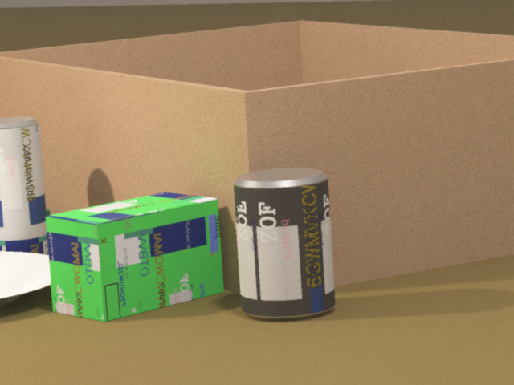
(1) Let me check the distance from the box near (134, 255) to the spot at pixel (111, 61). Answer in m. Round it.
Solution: approx. 0.6 m
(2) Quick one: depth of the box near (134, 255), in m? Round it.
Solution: approx. 1.6 m
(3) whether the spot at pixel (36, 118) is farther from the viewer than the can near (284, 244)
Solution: yes
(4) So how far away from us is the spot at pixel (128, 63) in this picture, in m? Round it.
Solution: approx. 2.2 m
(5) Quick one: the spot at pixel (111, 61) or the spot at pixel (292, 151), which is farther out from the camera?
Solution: the spot at pixel (111, 61)
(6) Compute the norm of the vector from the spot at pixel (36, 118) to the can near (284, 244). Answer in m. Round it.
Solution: approx. 0.5 m
